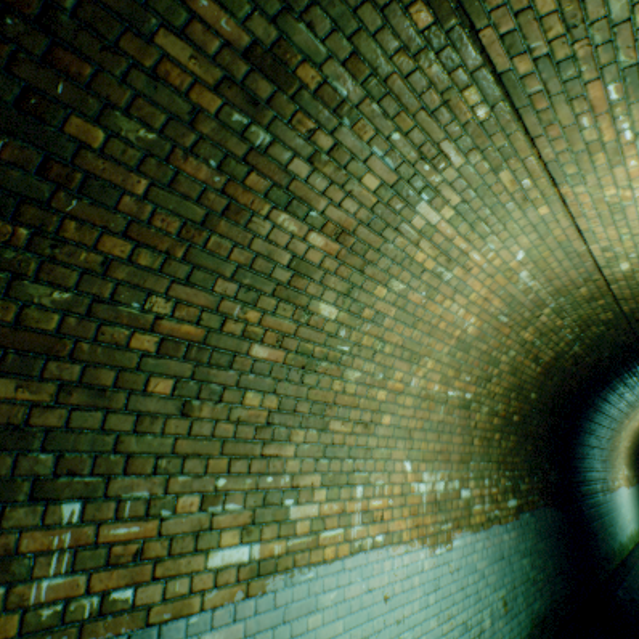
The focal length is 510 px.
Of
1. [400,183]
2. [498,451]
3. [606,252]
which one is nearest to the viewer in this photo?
[400,183]

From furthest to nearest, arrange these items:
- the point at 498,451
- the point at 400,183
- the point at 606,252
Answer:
1. the point at 498,451
2. the point at 606,252
3. the point at 400,183

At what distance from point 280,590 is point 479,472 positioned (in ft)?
11.3

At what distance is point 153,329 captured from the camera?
2.57m

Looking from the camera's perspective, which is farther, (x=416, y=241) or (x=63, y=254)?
(x=416, y=241)

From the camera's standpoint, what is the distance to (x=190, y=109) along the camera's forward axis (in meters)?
2.20

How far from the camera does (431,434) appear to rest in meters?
4.98

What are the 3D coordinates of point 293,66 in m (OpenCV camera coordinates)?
(-0.11, -1.13, 2.25)

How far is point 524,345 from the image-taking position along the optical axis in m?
6.03

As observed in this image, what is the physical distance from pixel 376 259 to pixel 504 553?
471 centimetres

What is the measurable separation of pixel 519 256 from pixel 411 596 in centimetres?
304

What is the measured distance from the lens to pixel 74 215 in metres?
2.16

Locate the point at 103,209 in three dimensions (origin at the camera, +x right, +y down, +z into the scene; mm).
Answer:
(-872, -461, 2220)

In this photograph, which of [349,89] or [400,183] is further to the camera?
[400,183]

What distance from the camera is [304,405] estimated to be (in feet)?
11.5

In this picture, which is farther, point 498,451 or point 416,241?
point 498,451

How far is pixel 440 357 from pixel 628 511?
48.5 ft

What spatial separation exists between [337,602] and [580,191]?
333 cm

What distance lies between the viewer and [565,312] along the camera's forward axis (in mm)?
5925

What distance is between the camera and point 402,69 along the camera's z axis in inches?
96.0

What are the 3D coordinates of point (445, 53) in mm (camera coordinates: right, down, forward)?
(629, -1323, 2407)

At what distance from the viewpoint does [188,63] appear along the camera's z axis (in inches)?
81.4

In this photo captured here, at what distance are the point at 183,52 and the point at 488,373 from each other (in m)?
4.75
